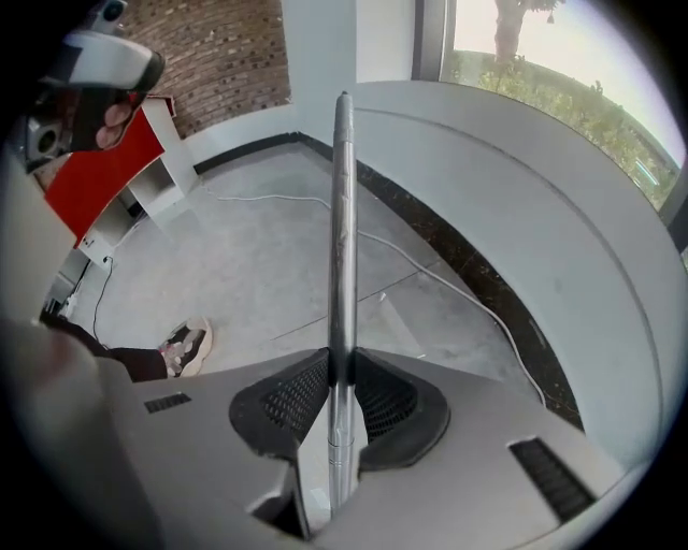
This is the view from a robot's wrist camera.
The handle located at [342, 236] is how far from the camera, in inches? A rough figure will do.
4
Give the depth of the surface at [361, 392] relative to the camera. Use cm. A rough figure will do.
10
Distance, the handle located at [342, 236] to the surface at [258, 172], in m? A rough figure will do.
1.02
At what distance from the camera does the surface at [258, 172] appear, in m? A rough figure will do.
0.80
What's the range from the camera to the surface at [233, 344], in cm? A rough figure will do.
30
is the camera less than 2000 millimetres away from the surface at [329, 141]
Yes
